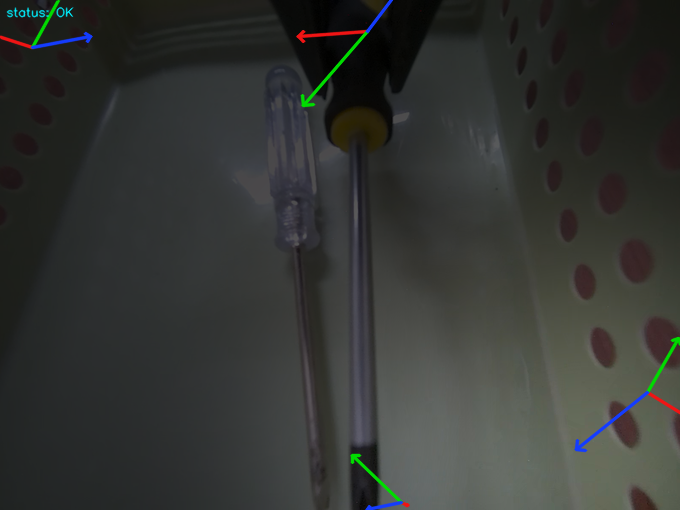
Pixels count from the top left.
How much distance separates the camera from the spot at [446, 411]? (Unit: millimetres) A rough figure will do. About 87 millimeters from the camera.
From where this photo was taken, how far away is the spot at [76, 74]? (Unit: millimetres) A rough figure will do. That's 142 millimeters.
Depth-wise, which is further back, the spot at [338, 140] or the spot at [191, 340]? The spot at [191, 340] is further.
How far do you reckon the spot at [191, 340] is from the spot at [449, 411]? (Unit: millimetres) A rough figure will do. The distance is about 92 millimeters.
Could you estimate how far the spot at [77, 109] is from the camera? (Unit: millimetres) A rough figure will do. Around 143 millimeters.
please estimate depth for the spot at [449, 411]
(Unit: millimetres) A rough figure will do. About 87 millimeters from the camera.
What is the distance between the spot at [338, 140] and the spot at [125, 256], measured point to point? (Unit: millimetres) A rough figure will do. roughly 105 millimeters
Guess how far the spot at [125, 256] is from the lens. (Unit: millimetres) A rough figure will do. Roughly 125 millimeters from the viewpoint.
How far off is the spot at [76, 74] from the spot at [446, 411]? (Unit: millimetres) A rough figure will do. I get 209 millimeters.
